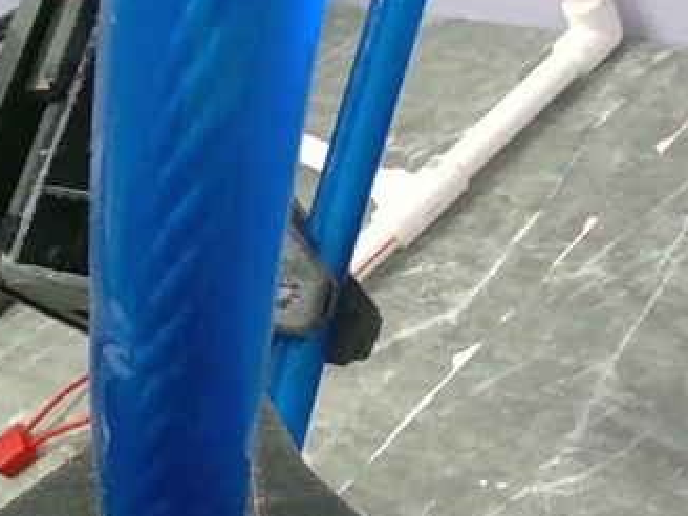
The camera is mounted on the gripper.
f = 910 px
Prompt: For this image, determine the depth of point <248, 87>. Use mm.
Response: Looks like 55 mm.

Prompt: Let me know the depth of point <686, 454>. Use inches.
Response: 18.1 in from the camera.

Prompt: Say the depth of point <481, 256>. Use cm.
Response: About 62.5 cm from the camera.

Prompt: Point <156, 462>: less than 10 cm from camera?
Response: Yes.

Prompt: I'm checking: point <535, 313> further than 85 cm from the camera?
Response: No.

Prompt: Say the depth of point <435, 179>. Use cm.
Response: It's 65.7 cm away.

